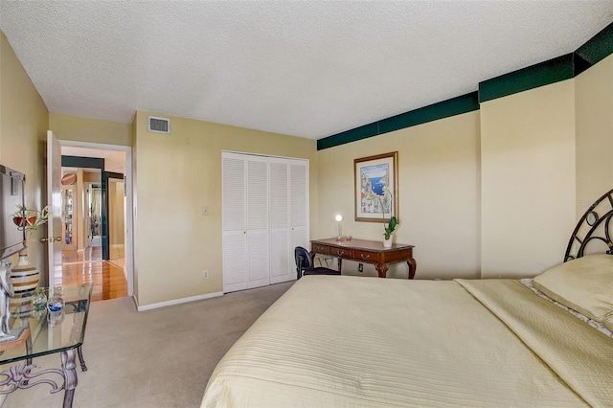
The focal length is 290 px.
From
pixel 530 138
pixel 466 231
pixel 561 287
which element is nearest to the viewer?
pixel 561 287

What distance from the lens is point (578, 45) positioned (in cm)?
216

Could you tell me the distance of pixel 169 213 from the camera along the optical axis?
381 centimetres

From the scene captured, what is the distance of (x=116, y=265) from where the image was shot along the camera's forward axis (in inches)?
254

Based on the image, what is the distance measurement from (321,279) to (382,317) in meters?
0.73

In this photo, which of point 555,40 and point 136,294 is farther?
point 136,294

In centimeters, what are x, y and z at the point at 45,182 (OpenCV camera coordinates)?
(-310, -26, 347)

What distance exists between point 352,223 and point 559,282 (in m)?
2.87

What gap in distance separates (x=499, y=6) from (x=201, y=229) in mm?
3819

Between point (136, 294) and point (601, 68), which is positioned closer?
point (601, 68)

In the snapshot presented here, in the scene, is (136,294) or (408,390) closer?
(408,390)

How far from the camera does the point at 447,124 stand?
10.8 feet

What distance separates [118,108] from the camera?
350 cm

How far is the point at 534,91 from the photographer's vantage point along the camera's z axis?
244cm

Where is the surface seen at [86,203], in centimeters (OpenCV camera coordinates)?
(-631, -1, 838)

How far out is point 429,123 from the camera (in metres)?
3.46

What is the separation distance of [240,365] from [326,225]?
13.1 feet

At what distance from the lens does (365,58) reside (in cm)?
233

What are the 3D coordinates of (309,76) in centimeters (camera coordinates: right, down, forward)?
(3, -115, 263)

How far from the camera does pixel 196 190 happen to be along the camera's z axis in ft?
13.3

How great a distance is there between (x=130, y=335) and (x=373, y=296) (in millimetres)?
2527

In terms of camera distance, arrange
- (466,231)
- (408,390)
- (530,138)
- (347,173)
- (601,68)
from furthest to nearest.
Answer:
(347,173), (466,231), (530,138), (601,68), (408,390)

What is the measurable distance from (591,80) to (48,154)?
4.81 meters
